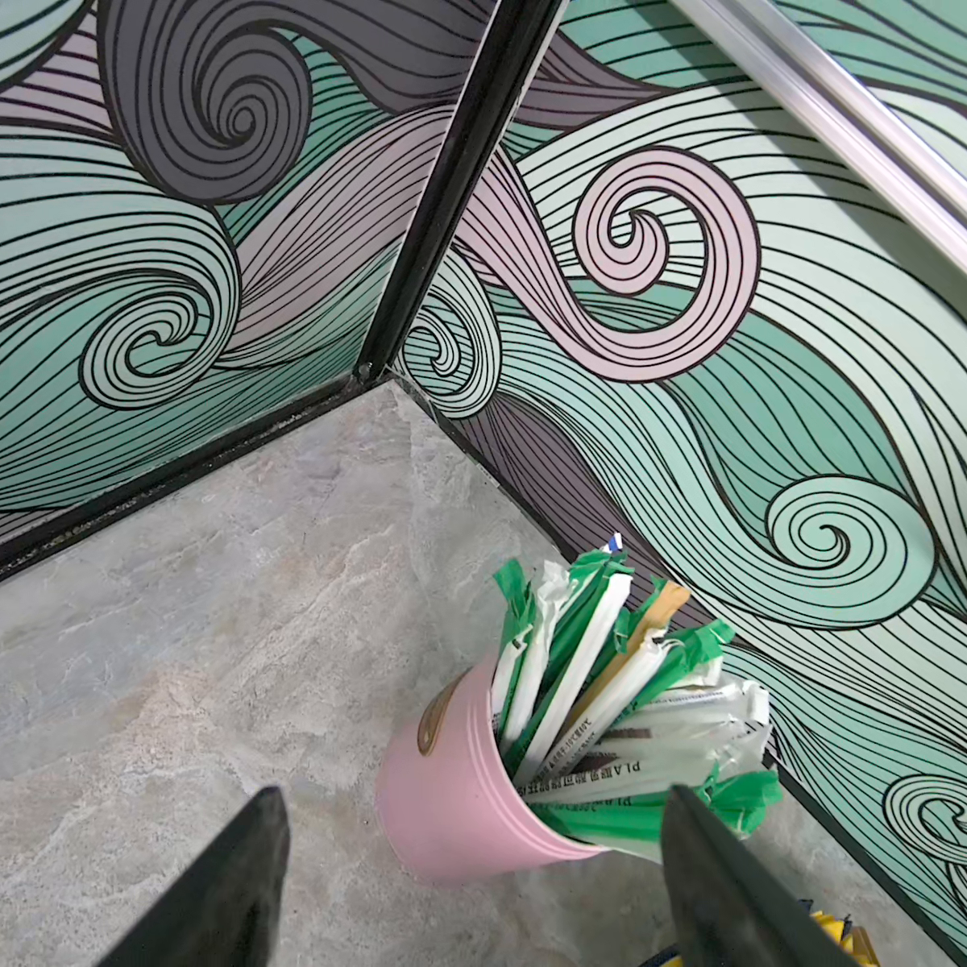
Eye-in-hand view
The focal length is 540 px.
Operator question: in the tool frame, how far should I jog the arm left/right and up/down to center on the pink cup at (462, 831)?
0.4cm left; 18.7cm down
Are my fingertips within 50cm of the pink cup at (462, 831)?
yep
